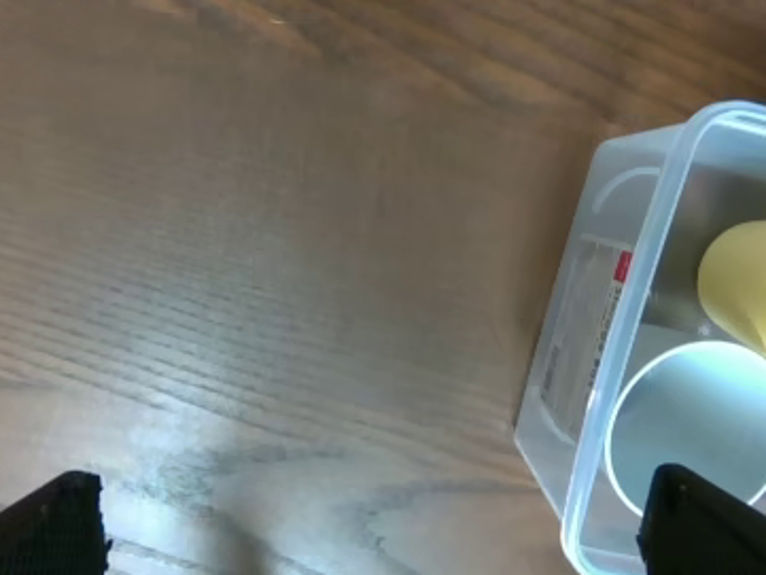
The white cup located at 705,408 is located 25.4 cm from the end effector's fingertips.
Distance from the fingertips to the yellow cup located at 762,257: 26.4 cm.
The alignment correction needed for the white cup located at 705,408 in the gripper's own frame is 15.0 cm right and 11.7 cm down.
